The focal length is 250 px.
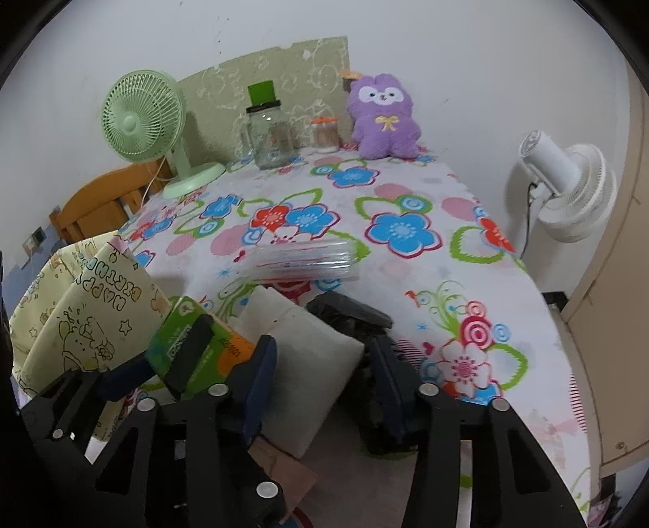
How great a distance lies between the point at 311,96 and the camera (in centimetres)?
47.6

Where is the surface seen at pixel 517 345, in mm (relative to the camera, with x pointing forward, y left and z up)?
(139, -145, -49)

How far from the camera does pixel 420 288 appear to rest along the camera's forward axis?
0.635ft

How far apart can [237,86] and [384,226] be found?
0.535m

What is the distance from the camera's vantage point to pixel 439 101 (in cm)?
44.1

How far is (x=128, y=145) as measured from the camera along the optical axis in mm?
344

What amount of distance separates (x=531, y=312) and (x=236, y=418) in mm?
220

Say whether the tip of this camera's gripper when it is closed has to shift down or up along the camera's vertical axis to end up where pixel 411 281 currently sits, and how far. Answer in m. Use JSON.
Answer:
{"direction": "up", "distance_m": 0.034}

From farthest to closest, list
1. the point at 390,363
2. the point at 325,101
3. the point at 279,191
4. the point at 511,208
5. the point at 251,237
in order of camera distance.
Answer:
the point at 511,208
the point at 325,101
the point at 279,191
the point at 251,237
the point at 390,363

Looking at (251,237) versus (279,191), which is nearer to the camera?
(251,237)

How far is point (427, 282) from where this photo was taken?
0.197m

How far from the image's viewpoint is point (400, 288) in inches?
7.75

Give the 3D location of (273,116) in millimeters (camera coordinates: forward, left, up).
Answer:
(406, 95, 313)

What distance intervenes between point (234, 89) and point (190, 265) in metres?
0.496

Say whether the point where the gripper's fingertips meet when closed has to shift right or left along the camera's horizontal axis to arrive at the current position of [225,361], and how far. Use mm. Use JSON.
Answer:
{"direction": "left", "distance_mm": 50}

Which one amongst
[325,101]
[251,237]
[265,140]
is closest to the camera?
[251,237]

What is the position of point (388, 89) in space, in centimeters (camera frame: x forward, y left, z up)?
(39.2, -13.6, 38.5)

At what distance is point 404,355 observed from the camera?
0.155 meters

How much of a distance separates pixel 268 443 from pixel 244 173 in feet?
1.676

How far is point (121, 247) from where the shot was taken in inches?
6.08

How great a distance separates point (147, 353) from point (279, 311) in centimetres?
9.4

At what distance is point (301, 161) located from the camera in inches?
18.82

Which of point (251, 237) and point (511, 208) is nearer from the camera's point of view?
point (251, 237)

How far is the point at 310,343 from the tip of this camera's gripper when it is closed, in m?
0.014

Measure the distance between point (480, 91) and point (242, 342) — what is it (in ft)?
2.331

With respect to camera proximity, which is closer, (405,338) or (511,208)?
(405,338)

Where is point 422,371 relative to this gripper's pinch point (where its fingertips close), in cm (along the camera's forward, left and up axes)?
(1.4, -6.3, -2.3)
